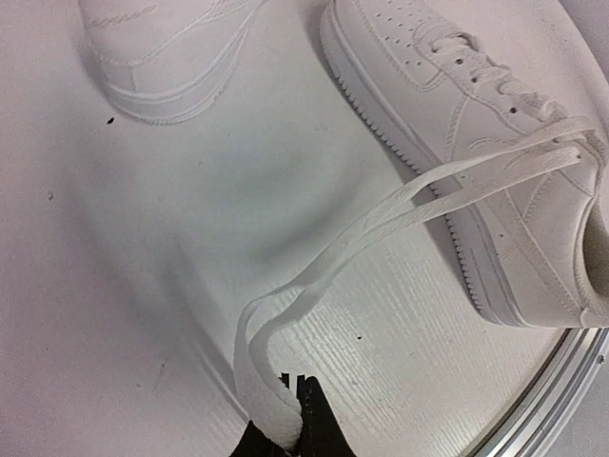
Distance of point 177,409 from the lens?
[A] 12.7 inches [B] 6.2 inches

[B]

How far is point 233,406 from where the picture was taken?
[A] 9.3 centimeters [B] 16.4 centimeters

[B]

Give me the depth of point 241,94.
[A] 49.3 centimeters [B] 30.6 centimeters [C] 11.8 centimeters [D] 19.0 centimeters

[D]

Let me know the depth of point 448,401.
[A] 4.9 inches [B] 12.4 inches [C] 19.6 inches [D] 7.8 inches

[D]

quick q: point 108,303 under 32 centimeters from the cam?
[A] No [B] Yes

[B]

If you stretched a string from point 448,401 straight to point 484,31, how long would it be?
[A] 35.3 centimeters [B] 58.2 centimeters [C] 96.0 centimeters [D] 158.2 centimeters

[A]

